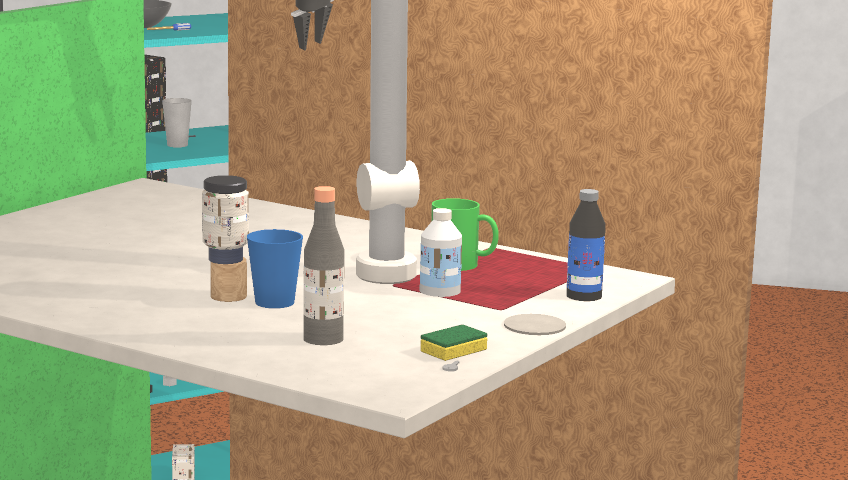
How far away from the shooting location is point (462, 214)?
303.8 centimetres

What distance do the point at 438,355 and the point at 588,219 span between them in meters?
0.41

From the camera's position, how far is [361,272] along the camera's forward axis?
117.70 inches

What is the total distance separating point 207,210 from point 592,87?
912mm

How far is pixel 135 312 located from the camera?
280.1 centimetres

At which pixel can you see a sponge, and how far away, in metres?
(453,342), 2.614 metres

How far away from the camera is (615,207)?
3438mm

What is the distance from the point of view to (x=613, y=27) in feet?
11.03

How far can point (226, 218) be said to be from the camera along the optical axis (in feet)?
9.25

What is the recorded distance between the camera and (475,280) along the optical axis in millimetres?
3010

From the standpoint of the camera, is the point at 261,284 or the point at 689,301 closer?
the point at 261,284

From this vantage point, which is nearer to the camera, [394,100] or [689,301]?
[394,100]

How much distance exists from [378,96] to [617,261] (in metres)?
0.75

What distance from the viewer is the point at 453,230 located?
2905 millimetres

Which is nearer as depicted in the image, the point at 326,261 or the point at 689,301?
the point at 326,261

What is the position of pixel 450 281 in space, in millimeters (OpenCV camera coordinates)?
(43, 67, 2913)

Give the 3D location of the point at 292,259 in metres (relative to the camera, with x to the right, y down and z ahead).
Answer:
(-0.205, 0.030, 2.820)

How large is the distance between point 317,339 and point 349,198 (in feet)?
3.73
